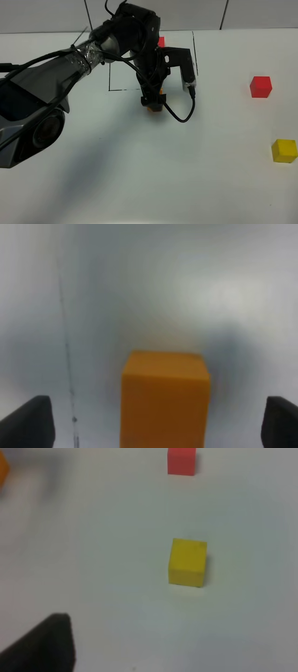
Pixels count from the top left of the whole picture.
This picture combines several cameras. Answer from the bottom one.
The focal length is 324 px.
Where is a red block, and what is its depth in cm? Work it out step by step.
Pixel: (182, 454)
Edge pixels: (167, 454), (195, 456)
Apparent size = √((195 - 167)² + (456 - 454)²) = 28 px
Real size ≈ 4.1 cm
Distance = focal length · real size / apparent size = 324 · 4.1 / 28 = 47.4 cm
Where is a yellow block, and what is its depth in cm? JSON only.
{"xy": [187, 563], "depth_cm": 36.1}
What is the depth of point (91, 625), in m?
0.359
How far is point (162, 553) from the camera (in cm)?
41.3
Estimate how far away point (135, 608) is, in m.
0.370
